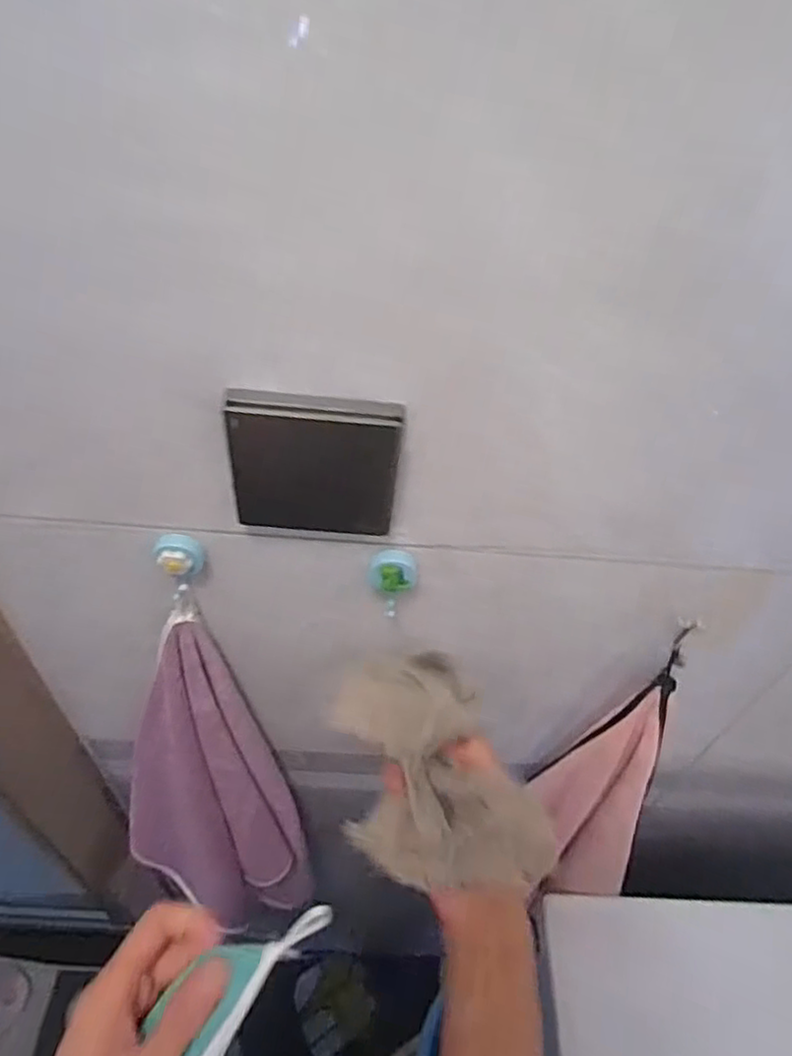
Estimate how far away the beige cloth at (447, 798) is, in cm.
42.7
